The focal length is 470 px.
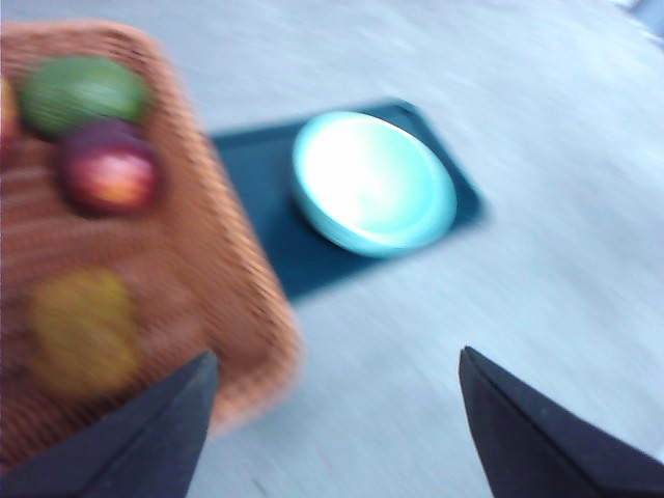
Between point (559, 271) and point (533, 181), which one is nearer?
point (559, 271)

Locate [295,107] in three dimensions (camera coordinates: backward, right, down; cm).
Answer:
(-45.2, -4.3, -13.7)

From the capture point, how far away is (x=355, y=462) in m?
0.309

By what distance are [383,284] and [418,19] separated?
397mm

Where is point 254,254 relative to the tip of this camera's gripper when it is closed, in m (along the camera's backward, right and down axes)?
(-0.166, -0.053, -0.027)

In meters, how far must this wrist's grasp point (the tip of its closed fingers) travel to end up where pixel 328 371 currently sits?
0.216

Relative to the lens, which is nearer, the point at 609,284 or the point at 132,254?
the point at 132,254

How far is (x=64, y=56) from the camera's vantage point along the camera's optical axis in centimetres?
31.4

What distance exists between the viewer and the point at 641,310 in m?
0.477

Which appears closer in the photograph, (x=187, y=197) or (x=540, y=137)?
(x=187, y=197)

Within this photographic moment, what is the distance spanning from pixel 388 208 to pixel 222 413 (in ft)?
0.772

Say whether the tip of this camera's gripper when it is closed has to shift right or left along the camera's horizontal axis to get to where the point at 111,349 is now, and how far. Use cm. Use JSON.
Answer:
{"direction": "left", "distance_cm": 11.8}

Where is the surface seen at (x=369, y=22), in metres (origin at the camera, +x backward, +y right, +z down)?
(-0.564, 0.036, -0.271)

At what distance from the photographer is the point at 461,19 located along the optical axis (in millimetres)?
642

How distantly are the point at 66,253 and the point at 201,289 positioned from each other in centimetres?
8.7

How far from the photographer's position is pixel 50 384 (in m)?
0.235

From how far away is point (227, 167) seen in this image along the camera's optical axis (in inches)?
15.23

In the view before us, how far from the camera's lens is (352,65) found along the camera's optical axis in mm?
513

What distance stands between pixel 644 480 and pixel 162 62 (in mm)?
359

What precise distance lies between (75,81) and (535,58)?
589 millimetres

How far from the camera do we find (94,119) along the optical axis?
30.1cm

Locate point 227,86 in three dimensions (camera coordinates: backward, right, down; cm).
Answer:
(-43.6, -10.3, -15.0)

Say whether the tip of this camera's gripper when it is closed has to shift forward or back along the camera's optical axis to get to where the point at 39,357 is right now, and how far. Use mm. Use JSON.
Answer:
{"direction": "forward", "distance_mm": 112}

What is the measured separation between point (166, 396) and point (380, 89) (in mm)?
467

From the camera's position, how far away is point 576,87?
0.657 meters

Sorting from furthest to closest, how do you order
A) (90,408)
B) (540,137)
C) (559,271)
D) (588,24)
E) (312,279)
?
(588,24) → (540,137) → (559,271) → (312,279) → (90,408)

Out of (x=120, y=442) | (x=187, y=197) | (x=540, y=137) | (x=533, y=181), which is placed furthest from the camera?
(x=540, y=137)
